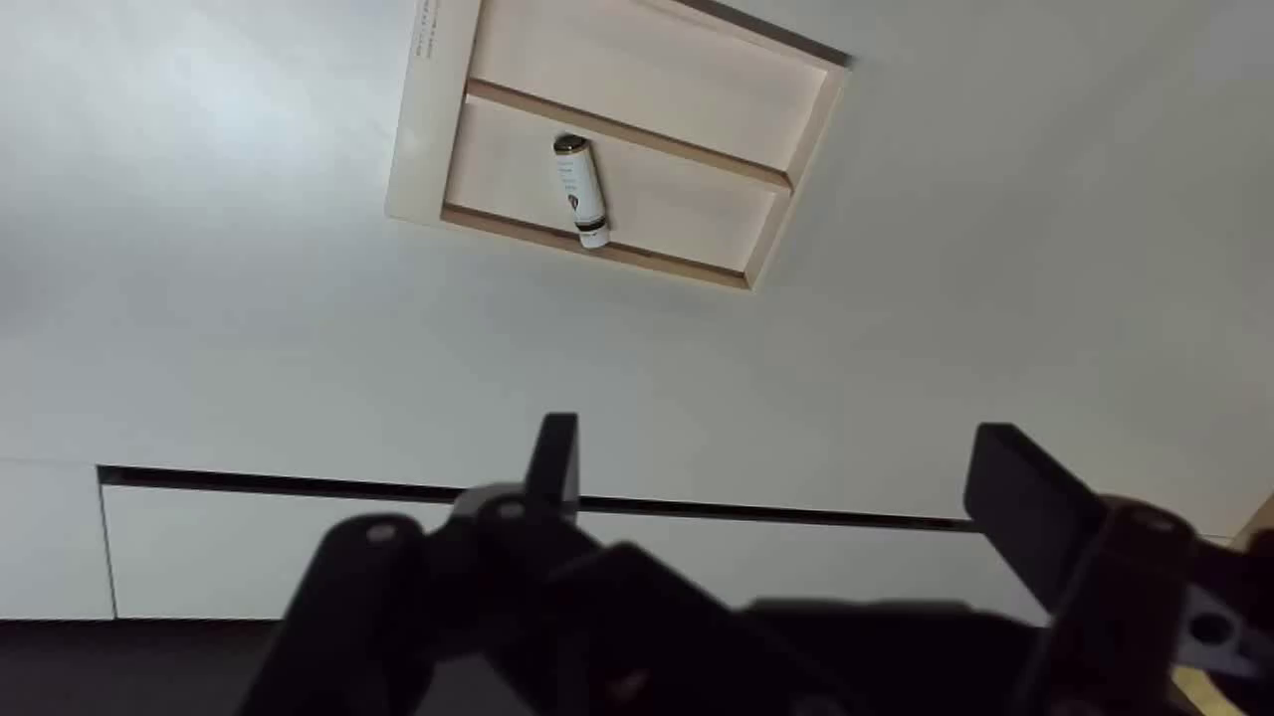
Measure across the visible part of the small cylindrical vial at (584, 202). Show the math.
Physical size ≈ 5.9 cm
Edge pixels: (567, 134), (596, 247)
Apparent size = √((596 − 567)² + (247 − 134)²) = 117 px
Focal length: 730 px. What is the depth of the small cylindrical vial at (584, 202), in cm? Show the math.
Distance from the camera = focal length × physical size ÷ apparent size = 730 × 5.9 ÷ 117 = 36.8 cm
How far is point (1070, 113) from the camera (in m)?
0.41
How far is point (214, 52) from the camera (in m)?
0.31
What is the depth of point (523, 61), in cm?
33.6
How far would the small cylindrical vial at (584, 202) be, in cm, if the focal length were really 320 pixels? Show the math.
Distance from the camera = focal length × physical size ÷ apparent size = 320 × 5.9 ÷ 117 = 16.1 cm
